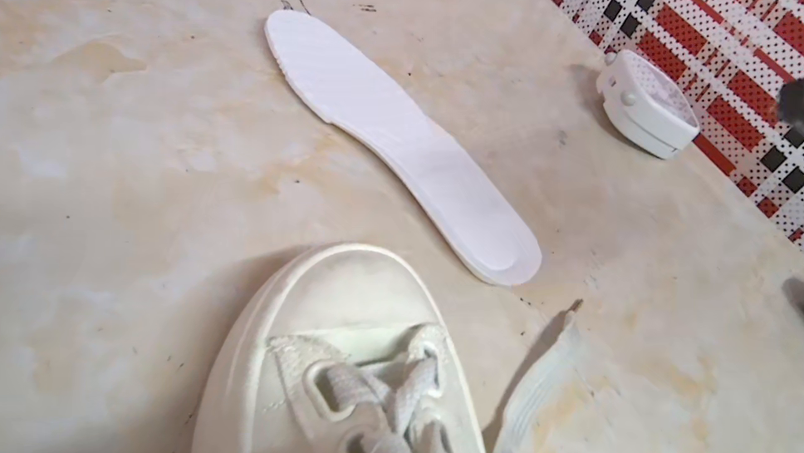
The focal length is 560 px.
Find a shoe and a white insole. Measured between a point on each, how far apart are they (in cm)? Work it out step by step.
Shoe: at (338, 443), depth ≈ 16.9 cm
White insole: at (344, 86), depth ≈ 37.5 cm
Difference across the image ≈ 15.2 cm
Depth difference = 37.5 − 16.9 = 20.6 cm
Total distance = √(difference across the image² + depth difference²) = √(15.2² + 20.6²) = 25.6 cm
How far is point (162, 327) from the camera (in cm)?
22.5
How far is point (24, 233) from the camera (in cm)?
22.5
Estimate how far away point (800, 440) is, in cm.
36.0
